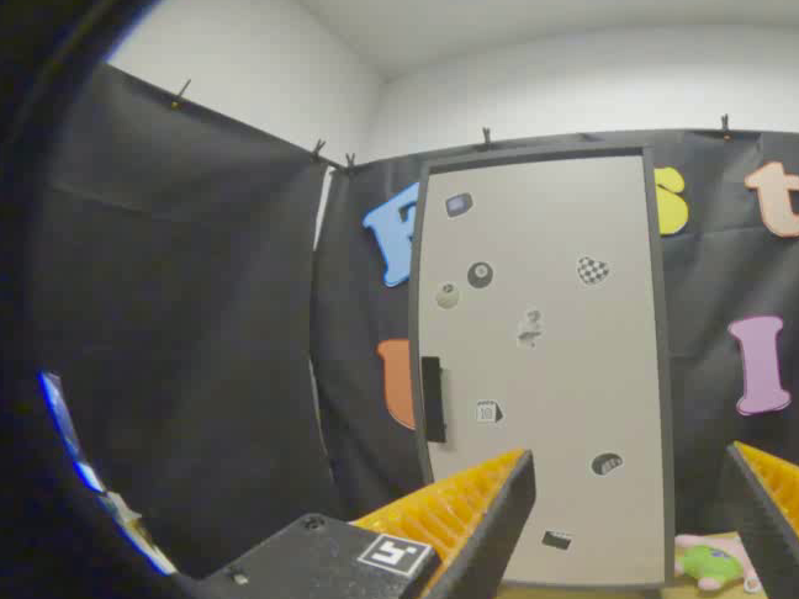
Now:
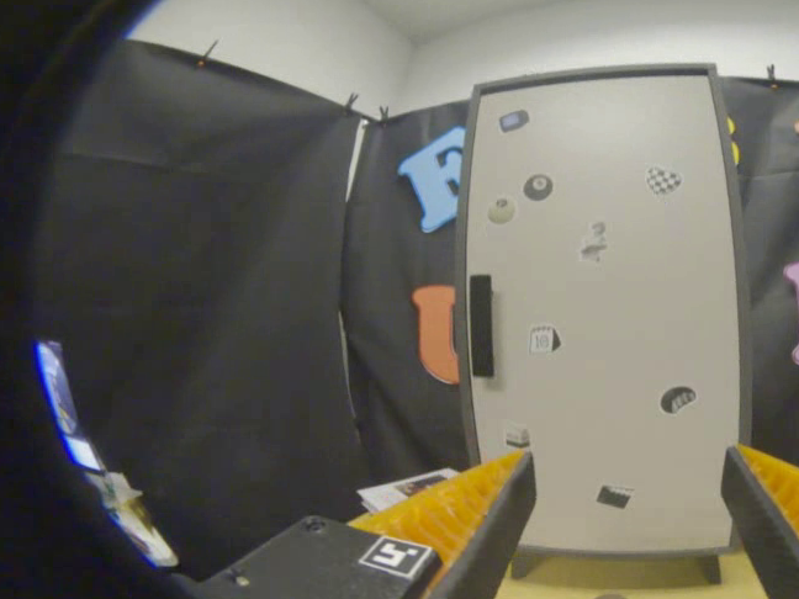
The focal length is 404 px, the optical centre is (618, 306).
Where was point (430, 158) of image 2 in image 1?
[393, 212]
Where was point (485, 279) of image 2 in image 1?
[433, 359]
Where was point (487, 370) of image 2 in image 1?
[439, 436]
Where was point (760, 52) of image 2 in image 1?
[718, 96]
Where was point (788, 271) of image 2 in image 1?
[732, 328]
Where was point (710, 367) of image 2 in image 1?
[635, 436]
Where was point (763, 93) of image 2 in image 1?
[716, 145]
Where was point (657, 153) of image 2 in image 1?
[589, 240]
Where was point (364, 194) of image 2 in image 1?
[331, 243]
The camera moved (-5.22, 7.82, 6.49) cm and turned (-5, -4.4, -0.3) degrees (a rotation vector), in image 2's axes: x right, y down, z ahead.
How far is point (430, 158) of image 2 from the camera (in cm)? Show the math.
Match in image 1: (393, 212)
Lens distortion: too large to triangulate
Estimated depth ~ 112.4 cm
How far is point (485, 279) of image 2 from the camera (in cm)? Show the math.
Match in image 1: (433, 359)
Lens distortion: too large to triangulate
Estimated depth ~ 52.5 cm
